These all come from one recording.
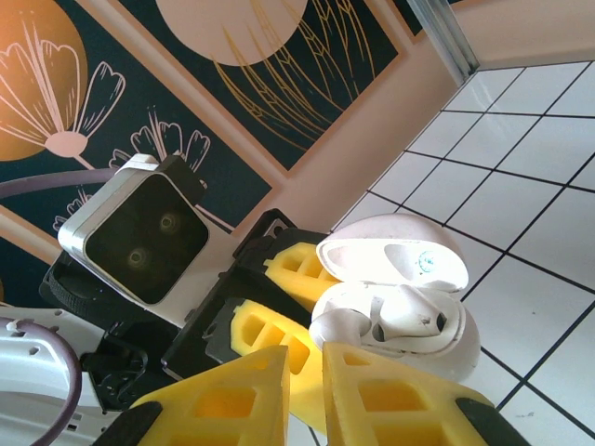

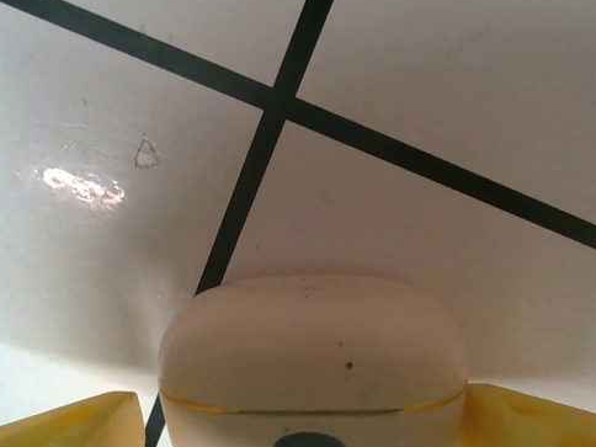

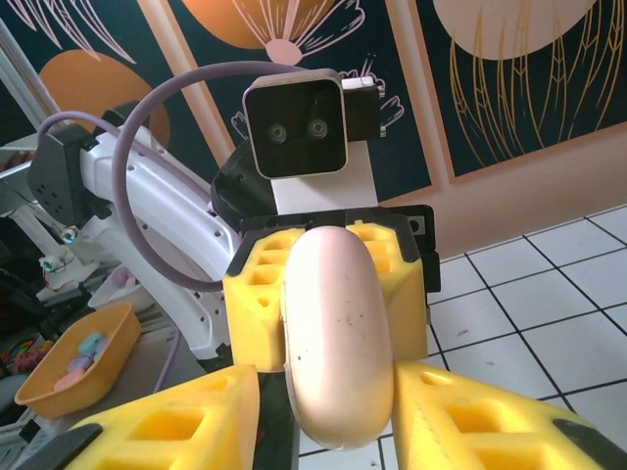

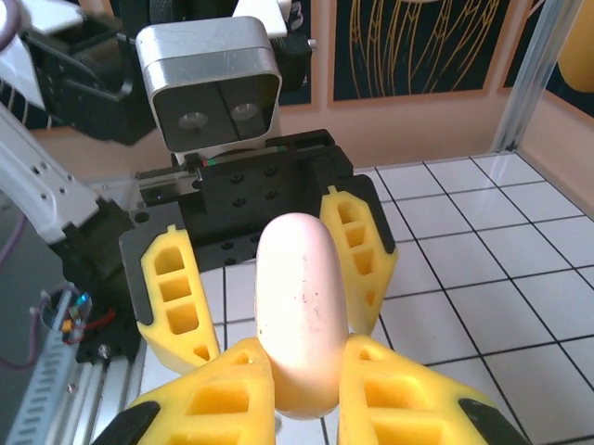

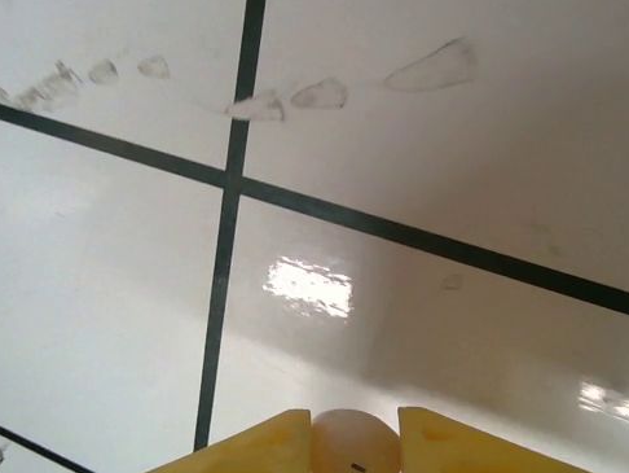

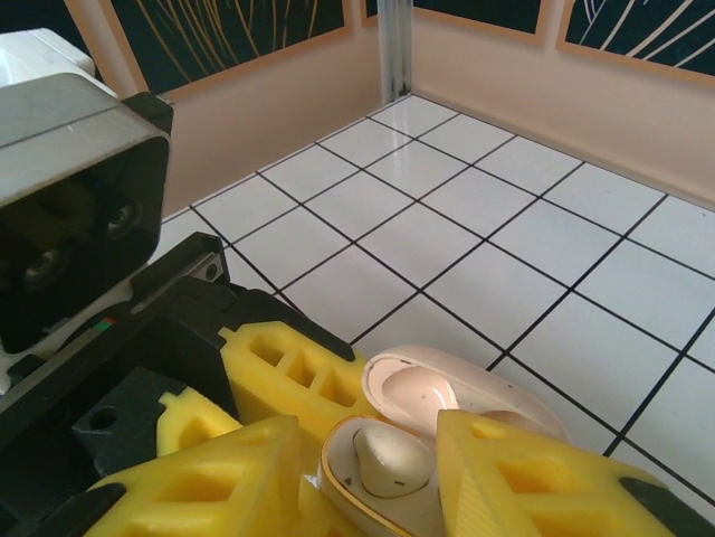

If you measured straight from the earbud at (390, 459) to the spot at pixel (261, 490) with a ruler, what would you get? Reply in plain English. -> About 4.2cm apart.
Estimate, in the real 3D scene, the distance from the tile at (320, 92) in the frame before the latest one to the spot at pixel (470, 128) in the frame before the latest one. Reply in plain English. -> Straight line: 2.8cm.
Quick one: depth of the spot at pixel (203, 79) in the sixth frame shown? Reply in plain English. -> The depth is 57.0cm.
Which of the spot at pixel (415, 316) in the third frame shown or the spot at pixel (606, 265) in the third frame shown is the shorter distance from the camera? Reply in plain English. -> The spot at pixel (415, 316) in the third frame shown, I think.
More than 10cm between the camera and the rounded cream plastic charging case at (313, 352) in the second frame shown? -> Nope
